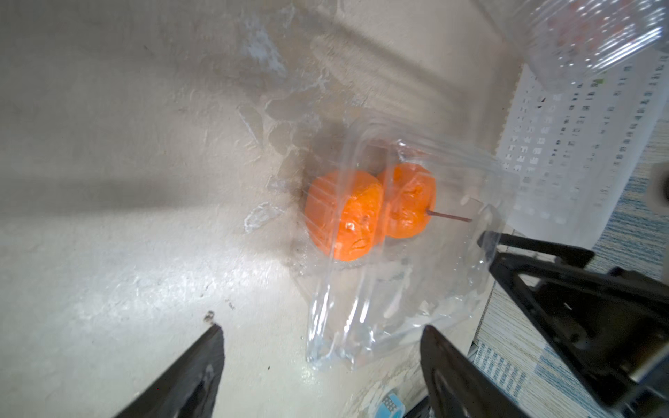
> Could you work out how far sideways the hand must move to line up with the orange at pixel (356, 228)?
2.0 cm to the right, approximately.
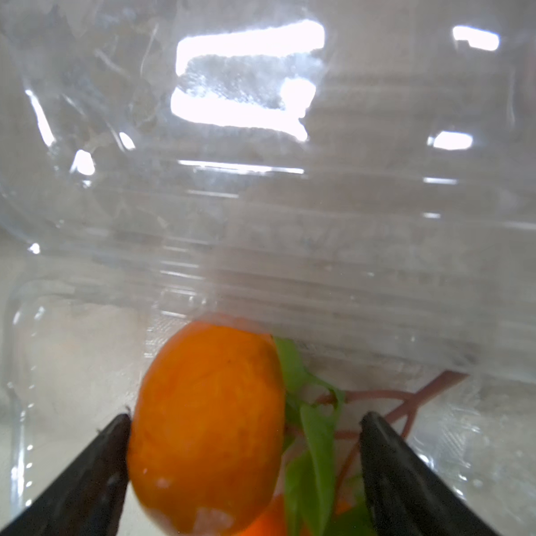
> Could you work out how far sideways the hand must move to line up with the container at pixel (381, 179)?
5.1 cm to the right, approximately.
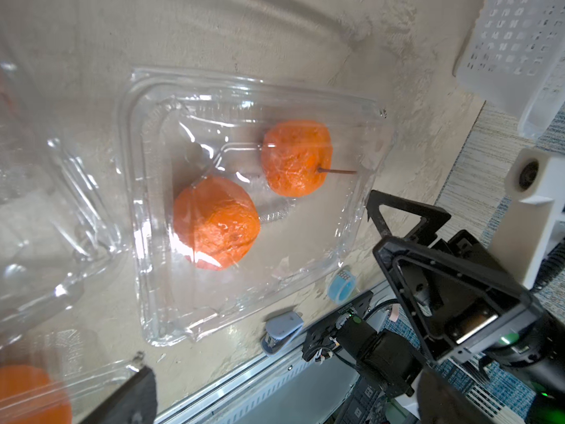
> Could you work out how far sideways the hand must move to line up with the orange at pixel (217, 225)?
4.3 cm to the left, approximately.
